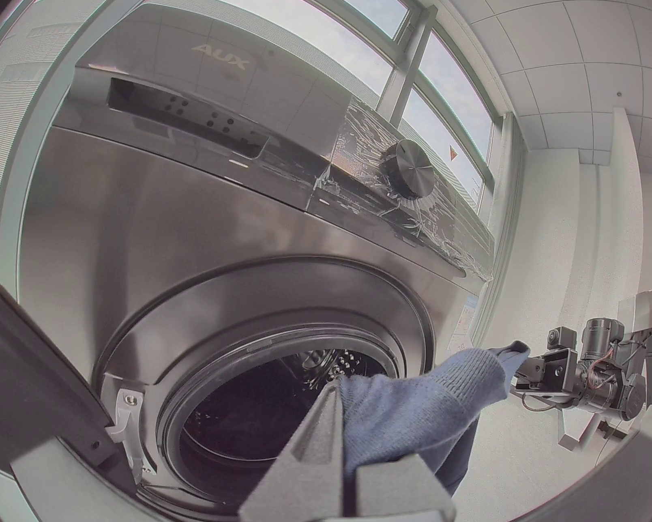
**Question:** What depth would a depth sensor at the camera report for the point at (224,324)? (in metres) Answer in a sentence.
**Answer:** The camera sees the point at (224,324) at a depth of 0.151 meters.

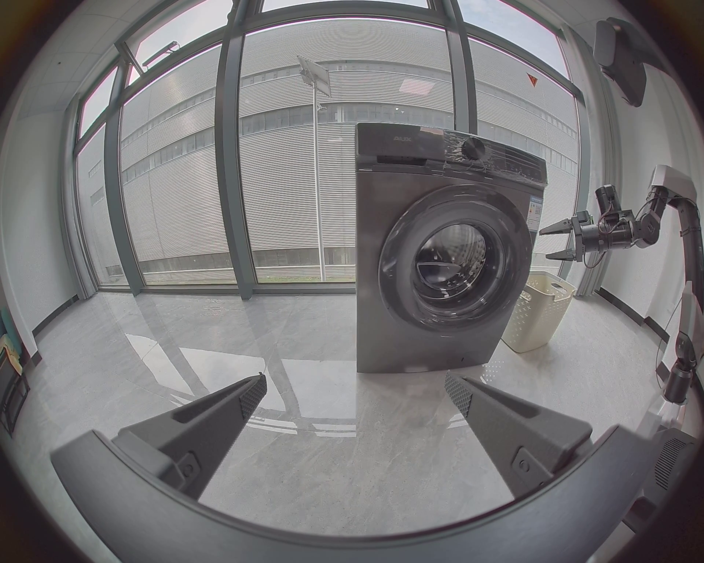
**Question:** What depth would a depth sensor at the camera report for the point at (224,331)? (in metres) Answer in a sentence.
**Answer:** The camera sees the point at (224,331) at a depth of 0.944 meters.

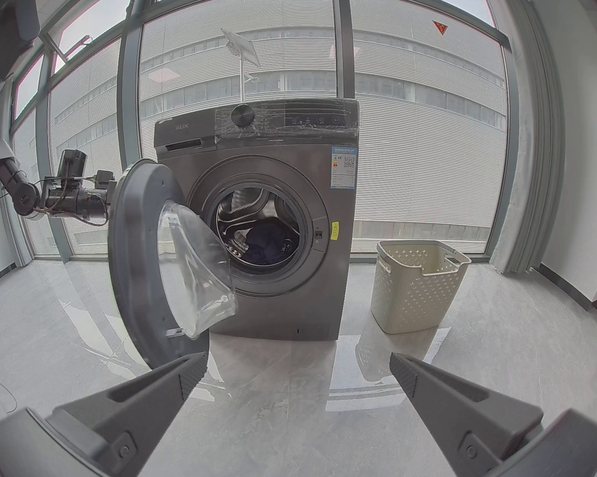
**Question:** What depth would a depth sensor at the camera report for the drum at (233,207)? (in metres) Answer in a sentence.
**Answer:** The camera sees the drum at (233,207) at a depth of 0.602 meters.

